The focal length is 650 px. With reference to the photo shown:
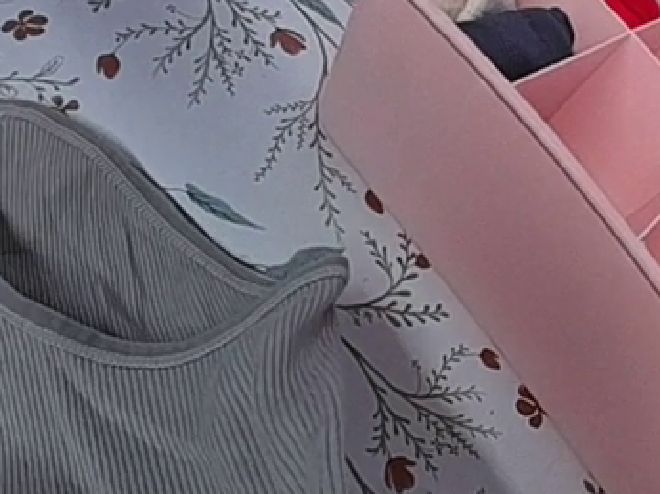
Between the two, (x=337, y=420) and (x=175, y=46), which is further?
(x=175, y=46)

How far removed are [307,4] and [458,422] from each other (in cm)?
18.6

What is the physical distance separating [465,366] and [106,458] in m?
0.12

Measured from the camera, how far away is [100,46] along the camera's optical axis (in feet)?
0.75

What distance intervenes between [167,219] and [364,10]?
0.291 feet

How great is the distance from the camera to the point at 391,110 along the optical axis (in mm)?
201

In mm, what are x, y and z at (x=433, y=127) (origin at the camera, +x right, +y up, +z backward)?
(30, 36, -190)

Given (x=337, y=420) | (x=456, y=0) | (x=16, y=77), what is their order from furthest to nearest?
(x=456, y=0)
(x=16, y=77)
(x=337, y=420)

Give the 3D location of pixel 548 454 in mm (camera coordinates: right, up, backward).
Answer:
(76, -72, -210)

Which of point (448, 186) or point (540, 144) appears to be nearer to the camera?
point (540, 144)

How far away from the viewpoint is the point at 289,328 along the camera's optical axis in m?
0.19

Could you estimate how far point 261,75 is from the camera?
0.807 feet

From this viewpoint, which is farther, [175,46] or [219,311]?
[175,46]

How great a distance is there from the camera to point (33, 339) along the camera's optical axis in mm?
160

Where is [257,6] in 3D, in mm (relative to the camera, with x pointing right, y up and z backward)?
(-31, 103, -265)

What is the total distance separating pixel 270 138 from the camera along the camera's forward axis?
23.3cm

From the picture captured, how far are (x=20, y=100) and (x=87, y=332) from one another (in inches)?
3.61

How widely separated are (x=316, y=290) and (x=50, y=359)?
0.263 feet

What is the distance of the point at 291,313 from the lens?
19.0 centimetres

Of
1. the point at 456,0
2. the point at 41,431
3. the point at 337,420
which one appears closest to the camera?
the point at 41,431

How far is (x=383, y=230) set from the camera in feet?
0.76

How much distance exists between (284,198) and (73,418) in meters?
0.10

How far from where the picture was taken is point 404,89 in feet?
0.63
